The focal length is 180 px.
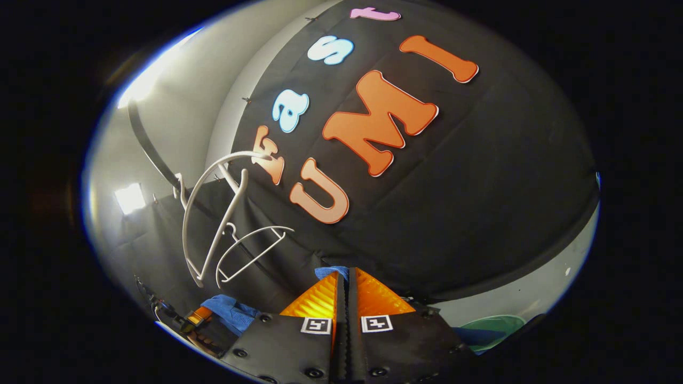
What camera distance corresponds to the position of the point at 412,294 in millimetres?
841

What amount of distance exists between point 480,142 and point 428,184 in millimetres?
276

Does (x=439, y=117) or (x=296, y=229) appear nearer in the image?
(x=439, y=117)

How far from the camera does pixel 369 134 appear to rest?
59.1 cm

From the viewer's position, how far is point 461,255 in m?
0.597

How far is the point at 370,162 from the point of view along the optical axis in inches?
24.78

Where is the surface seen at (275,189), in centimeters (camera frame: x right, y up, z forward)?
(-37.9, 4.1, 90.9)

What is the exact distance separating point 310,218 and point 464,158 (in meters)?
0.773

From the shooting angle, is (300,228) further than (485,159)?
Yes

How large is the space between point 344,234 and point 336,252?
6.45 inches

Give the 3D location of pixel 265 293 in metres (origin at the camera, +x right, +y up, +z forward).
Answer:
(-0.463, -0.660, 0.788)

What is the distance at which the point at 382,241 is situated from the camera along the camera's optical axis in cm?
75.0

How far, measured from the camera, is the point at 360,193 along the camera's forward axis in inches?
27.39

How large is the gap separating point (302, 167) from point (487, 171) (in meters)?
0.782

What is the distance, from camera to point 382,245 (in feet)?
2.505

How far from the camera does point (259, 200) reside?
3.313 ft

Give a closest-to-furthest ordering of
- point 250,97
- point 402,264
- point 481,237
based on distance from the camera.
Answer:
point 481,237 → point 402,264 → point 250,97
